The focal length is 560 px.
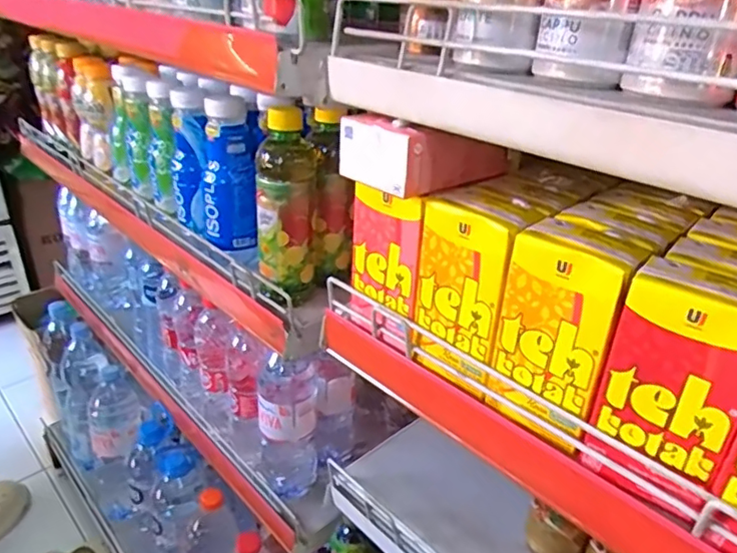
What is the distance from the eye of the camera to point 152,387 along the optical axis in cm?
100.9

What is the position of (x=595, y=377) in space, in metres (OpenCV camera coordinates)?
(0.126, 0.056, 0.309)

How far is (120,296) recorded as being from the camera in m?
1.135

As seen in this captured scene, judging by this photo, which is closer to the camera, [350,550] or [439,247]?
[439,247]

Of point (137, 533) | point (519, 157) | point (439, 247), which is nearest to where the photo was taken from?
point (439, 247)

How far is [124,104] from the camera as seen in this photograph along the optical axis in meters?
0.734

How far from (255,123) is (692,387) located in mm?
510

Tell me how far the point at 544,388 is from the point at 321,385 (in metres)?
0.407

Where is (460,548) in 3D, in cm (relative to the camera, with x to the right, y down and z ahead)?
(8.2, 24.4, 50.5)

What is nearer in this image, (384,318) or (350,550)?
(384,318)

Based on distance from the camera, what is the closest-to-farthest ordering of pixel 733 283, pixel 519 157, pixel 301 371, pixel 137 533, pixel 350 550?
pixel 733 283
pixel 519 157
pixel 350 550
pixel 301 371
pixel 137 533

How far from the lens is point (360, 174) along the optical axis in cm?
38.0

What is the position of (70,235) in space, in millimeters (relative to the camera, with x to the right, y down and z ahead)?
(-601, -82, 1153)

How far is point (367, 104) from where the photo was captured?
1.233 ft

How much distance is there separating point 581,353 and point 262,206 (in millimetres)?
319

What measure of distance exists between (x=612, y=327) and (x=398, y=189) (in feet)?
0.491

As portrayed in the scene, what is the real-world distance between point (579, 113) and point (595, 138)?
14 mm

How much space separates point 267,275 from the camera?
552mm

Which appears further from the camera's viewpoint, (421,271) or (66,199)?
(66,199)

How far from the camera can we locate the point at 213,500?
0.802 meters

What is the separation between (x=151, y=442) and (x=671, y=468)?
82.6 centimetres

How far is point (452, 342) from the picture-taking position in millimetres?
381

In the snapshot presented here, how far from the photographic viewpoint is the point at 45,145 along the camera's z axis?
1058 mm
